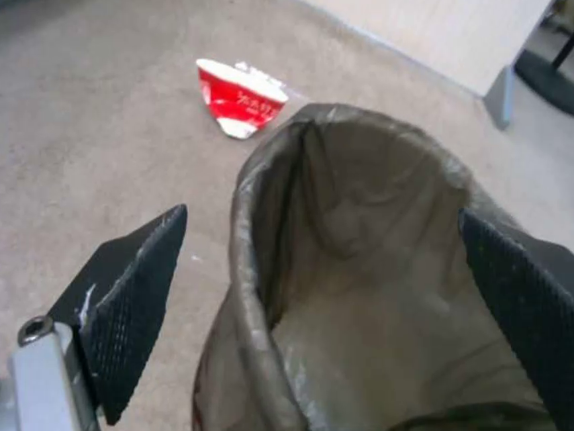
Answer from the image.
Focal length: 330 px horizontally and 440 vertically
**Question:** How much is the distance from the can at (366, 294) to the spot at (416, 241) (metres)? Answer in JSON.
**Answer:** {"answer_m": 0.071}

**Question:** need distance the spot at (363, 382) to the spot at (381, 72)
Give it in metres. Answer in JSON.
**Answer:** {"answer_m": 0.813}

**Question:** Tell me the distance between the camera and the can at (366, 294). Give it in metres. Answer in JSON.
**Answer:** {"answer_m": 0.348}

**Question:** Check whether the distance from the camera to the spot at (416, 241) exceeds 0.15 m. Answer in JSON.
**Answer:** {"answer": true}

**Question:** So how far away from us is the spot at (25, 71) in this picture (metres)? Answer in JSON.
**Answer:** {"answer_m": 0.517}

**Question:** Please tell me the depth of the spot at (60, 6) as seen from the camera. Give it in metres. Answer in JSON.
**Answer:** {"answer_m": 0.634}

